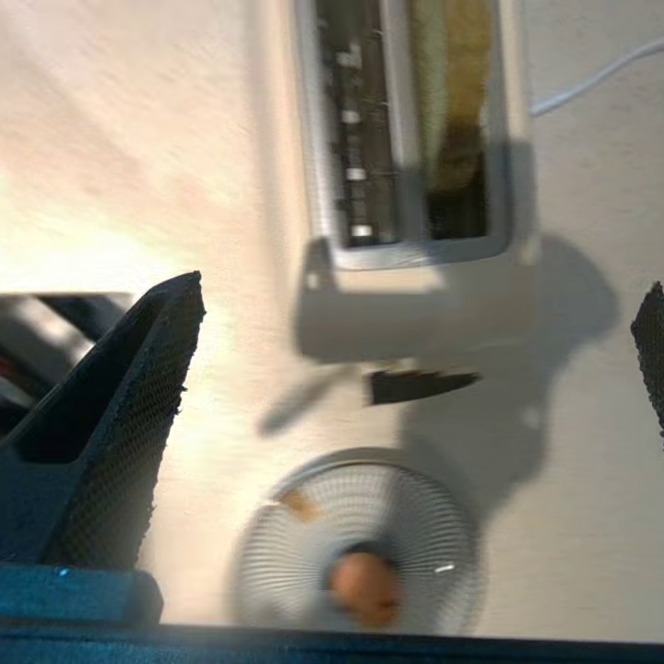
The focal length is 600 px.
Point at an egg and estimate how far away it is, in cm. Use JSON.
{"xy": [361, 586], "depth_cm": 39.4}
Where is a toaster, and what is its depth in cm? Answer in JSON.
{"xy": [418, 303], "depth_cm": 26.5}
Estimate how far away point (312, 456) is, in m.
0.406
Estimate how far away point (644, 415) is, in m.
0.443
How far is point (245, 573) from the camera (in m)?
0.398
